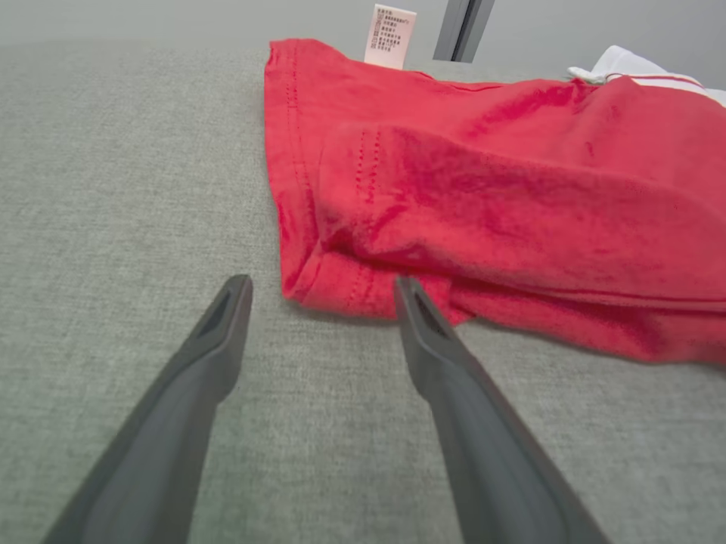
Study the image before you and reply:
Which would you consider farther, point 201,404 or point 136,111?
point 136,111

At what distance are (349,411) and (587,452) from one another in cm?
6.8

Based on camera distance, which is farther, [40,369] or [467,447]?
[40,369]

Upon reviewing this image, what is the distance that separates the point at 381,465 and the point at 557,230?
8.6 cm

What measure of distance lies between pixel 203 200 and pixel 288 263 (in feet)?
0.181

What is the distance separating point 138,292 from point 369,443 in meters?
0.089

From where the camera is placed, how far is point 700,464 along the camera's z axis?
114 millimetres

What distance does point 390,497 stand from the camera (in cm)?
9.6

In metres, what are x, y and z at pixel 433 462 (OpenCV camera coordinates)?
(0.019, 0.051, 0.102)

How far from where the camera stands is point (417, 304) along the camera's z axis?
0.091 meters

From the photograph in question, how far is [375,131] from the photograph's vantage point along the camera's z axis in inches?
4.84

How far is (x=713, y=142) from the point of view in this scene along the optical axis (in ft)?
0.685

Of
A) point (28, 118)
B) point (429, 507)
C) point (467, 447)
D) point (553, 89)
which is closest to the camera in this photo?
point (467, 447)

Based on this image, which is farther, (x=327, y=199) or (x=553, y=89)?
(x=553, y=89)

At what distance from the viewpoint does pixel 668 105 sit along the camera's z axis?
21.7cm

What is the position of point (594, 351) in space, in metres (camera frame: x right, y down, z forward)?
(0.078, 0.027, 0.131)

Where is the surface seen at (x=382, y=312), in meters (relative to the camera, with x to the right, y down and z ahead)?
(0.006, 0.013, 0.119)

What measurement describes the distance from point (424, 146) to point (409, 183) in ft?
0.041

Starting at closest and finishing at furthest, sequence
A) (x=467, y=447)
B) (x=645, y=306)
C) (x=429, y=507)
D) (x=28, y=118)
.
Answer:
(x=467, y=447), (x=429, y=507), (x=645, y=306), (x=28, y=118)

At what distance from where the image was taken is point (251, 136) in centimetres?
18.5

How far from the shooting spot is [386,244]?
0.383 ft

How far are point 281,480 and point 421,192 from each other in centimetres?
9.4

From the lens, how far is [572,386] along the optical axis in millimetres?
122
